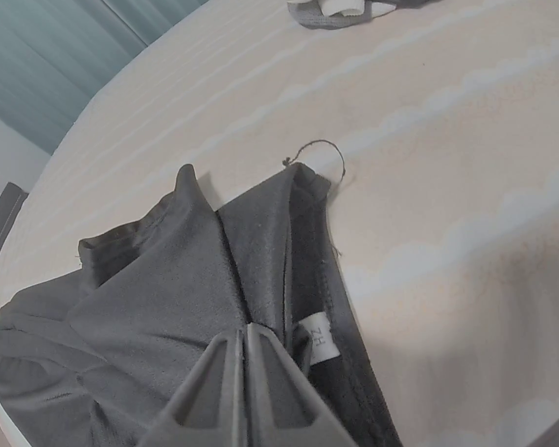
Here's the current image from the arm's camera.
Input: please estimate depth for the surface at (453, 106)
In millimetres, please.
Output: 124 millimetres
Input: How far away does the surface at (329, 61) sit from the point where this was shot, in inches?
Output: 7.6 inches
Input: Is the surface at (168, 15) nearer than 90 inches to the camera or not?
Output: yes
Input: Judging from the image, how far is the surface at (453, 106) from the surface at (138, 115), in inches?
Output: 17.5 inches
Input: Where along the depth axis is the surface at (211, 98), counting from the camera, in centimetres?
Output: 25.9 centimetres
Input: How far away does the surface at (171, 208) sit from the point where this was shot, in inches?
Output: 6.7 inches
